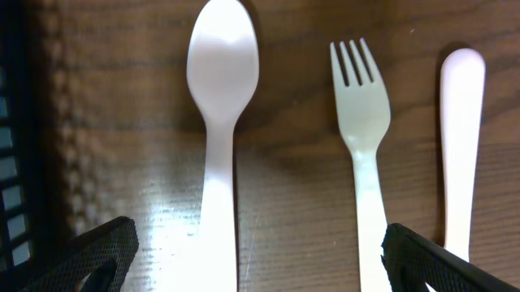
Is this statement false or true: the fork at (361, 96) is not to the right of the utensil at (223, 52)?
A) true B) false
B) false
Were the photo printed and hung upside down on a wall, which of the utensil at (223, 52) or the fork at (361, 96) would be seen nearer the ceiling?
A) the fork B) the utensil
A) the fork
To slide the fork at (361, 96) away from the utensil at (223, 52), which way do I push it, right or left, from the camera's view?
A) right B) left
A) right
